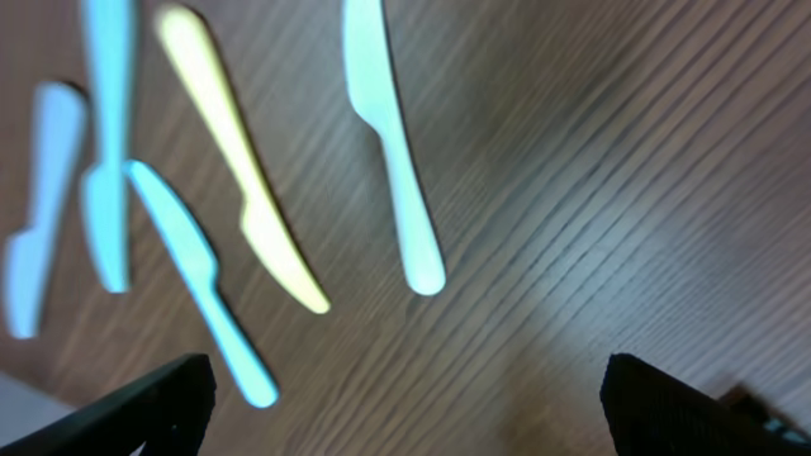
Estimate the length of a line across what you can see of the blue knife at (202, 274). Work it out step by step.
Physical span ≈ 17.0 cm
Edge pixels: (145, 165), (270, 404)
Apparent span = √((270 − 145)² + (404 − 165)²) = 270 px
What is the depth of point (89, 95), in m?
0.212
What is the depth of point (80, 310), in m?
0.265
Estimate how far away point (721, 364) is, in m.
0.244
